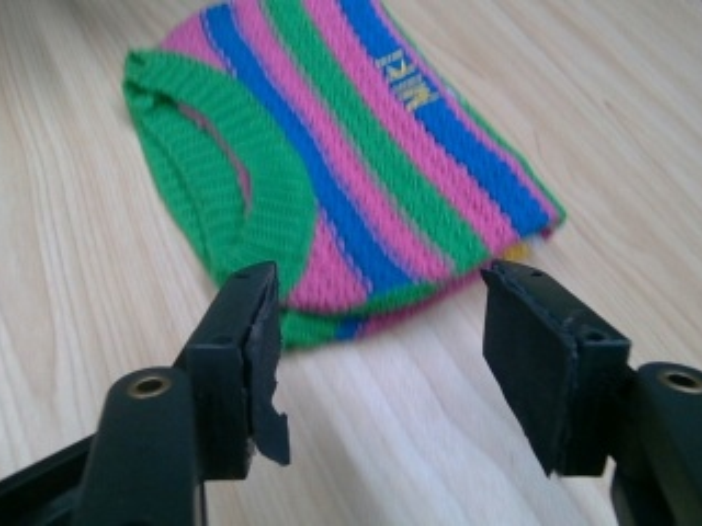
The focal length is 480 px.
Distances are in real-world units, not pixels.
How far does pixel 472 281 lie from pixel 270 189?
8.4cm

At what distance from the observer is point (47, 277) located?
15.6 centimetres

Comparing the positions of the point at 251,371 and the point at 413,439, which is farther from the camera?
the point at 413,439

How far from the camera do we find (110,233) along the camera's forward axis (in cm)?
16.8

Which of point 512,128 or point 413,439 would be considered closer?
point 413,439

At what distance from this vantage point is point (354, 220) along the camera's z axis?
175mm

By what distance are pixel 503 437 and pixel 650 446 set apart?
0.102 m

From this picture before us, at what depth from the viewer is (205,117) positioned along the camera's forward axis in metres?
0.192

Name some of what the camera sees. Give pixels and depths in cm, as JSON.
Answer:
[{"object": "garment", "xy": [352, 165], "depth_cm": 18.8}]

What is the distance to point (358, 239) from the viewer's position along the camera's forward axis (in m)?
0.172

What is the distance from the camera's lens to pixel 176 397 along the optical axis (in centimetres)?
6.3

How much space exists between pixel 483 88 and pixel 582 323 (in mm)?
211

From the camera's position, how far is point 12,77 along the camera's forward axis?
19.6 centimetres

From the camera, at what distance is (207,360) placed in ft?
0.227

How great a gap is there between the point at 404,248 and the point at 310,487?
0.276ft

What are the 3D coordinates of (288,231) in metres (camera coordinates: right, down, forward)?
(-0.022, -0.011, 0.170)

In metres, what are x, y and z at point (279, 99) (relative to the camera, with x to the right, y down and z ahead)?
(-0.030, -0.069, 0.200)

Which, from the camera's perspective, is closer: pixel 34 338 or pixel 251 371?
pixel 251 371
